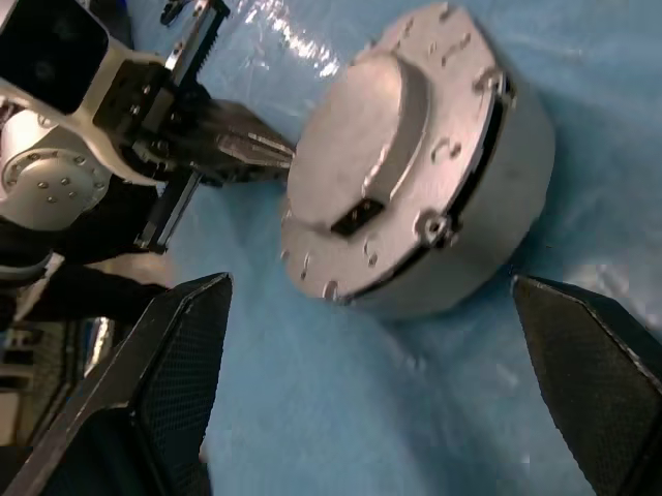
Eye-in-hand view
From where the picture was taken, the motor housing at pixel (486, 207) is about 0.10 m away.
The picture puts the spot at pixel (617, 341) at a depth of 0.06 m.
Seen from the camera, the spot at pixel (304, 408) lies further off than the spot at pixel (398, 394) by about 0.03 m.
